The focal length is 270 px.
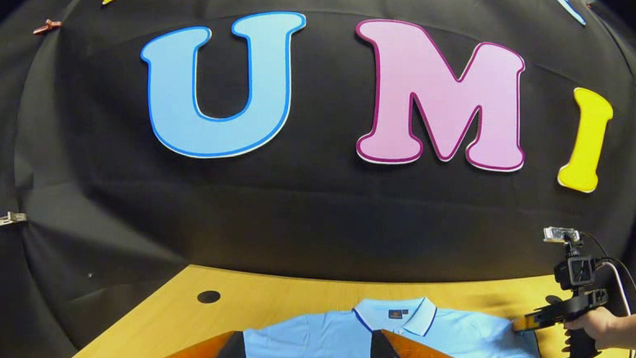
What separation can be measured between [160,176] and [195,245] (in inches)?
8.24

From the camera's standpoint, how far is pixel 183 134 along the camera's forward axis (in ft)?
1.453

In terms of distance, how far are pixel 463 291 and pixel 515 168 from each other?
1.086 feet

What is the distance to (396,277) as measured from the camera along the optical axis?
1.793ft

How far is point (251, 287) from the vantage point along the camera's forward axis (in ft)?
1.737

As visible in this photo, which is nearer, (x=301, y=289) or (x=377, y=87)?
(x=377, y=87)

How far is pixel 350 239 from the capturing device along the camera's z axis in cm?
50.9

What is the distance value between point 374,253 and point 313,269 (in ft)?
0.486

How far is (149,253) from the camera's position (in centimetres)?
55.9

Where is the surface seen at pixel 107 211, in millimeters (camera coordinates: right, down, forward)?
(-523, 66, 505)

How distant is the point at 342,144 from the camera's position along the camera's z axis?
43.7cm

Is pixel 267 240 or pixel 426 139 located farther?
pixel 267 240

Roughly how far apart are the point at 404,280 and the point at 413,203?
0.767ft

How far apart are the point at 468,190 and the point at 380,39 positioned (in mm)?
346

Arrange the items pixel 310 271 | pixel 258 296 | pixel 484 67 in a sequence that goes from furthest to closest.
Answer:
1. pixel 310 271
2. pixel 258 296
3. pixel 484 67

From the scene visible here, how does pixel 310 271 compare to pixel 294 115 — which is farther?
pixel 310 271

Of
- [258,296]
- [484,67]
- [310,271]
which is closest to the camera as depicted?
[484,67]

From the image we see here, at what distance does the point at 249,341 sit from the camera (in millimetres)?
353

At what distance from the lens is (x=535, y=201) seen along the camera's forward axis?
42.9 centimetres

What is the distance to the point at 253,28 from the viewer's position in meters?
0.396

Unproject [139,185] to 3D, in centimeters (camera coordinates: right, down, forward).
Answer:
(-39.3, 0.1, 49.2)

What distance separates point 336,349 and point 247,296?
234 mm

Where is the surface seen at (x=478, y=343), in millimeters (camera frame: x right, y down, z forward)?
(278, 301, 303)
